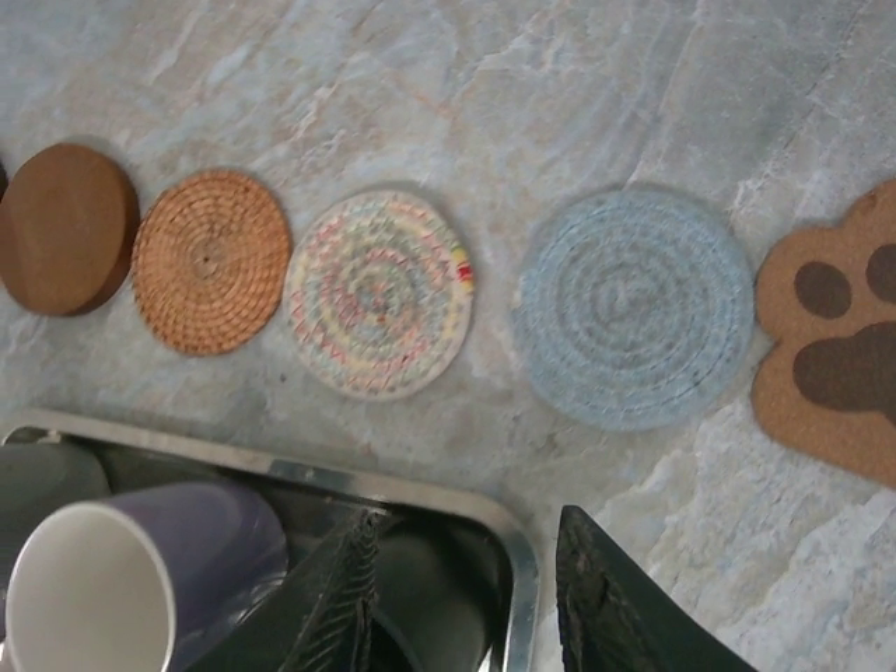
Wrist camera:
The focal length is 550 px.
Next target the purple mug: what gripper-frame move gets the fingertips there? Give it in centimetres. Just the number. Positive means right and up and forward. [-16.3, -15.4, 11.6]
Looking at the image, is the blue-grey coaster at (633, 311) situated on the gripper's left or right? right
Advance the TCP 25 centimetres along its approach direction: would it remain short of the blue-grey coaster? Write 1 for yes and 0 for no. 0
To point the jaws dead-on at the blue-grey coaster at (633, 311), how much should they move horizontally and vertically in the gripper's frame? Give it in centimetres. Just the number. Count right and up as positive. [7.6, -2.4]
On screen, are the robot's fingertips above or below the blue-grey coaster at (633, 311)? below
